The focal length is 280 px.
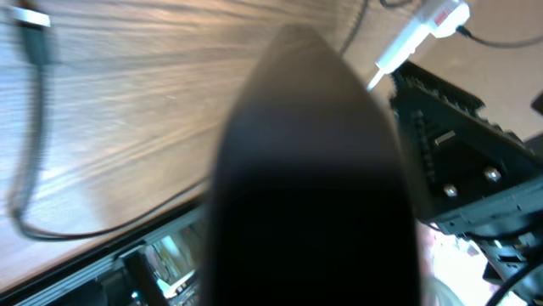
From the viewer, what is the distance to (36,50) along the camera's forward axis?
130mm

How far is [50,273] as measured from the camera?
0.321 metres

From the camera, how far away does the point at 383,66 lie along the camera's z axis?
514mm

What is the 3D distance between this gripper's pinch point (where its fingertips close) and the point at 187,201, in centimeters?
37.3

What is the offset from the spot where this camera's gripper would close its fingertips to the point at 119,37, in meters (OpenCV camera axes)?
(-0.085, -0.099, 0.059)

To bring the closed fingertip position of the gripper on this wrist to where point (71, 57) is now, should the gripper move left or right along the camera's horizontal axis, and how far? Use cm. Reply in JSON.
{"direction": "left", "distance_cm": 10.6}

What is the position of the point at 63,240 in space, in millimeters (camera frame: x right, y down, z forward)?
(-222, 92, 290)

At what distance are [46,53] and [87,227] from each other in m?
0.233

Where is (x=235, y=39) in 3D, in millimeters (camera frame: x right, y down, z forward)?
(-29, -90, 217)

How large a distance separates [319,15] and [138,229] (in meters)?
0.364

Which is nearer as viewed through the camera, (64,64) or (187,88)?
(64,64)

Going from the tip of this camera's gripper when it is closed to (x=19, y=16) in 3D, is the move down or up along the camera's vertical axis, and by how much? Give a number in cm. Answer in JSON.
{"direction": "up", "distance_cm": 9.2}

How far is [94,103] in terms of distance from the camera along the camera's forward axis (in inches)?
7.02

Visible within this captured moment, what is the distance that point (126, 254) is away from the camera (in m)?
0.386

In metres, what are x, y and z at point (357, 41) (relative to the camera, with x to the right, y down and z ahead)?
(0.117, -0.153, 0.375)

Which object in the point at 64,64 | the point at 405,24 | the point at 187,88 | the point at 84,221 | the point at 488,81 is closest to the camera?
the point at 64,64

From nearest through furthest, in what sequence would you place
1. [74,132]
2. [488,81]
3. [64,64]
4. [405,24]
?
1. [64,64]
2. [74,132]
3. [405,24]
4. [488,81]

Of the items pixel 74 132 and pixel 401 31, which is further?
pixel 401 31

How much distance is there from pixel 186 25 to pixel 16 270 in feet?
0.998

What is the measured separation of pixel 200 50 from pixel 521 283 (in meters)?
0.290

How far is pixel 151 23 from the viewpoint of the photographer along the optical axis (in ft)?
0.524

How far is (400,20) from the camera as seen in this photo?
1.374 ft

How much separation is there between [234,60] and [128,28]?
97 millimetres

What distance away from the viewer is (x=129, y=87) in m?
0.187

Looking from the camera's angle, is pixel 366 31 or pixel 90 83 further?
pixel 366 31

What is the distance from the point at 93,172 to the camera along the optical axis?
235 millimetres

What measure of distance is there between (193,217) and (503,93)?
772mm
